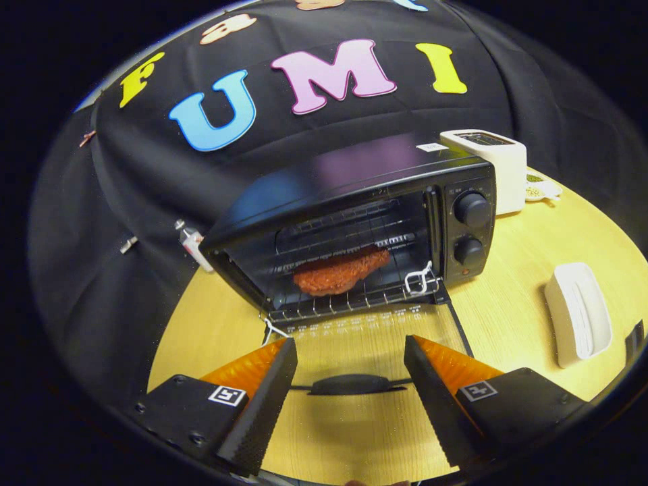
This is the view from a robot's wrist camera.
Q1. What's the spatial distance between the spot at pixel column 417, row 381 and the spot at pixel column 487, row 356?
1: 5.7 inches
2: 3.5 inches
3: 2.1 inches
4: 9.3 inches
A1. 1

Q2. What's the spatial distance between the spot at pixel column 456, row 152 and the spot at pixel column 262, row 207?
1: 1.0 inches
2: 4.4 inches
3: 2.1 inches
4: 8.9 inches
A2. 4

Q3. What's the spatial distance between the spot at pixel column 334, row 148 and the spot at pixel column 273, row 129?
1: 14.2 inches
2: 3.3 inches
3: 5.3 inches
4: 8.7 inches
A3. 4

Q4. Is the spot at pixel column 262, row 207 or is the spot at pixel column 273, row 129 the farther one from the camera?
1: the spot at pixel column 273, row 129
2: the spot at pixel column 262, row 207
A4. 1

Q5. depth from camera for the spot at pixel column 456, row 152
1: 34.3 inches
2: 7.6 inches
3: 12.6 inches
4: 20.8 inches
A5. 2

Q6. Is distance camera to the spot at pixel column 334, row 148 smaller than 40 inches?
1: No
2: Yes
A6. 2

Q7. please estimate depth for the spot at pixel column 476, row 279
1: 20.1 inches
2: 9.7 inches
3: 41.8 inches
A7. 2

